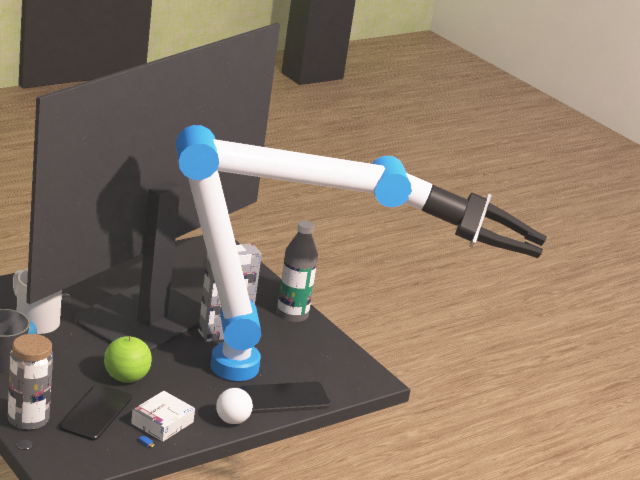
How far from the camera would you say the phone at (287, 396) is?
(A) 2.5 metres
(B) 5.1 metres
(A) 2.5 metres
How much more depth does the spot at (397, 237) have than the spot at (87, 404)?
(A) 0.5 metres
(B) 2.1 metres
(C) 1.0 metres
(B) 2.1 metres
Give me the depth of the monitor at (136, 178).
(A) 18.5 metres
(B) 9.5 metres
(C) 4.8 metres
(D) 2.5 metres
(D) 2.5 metres
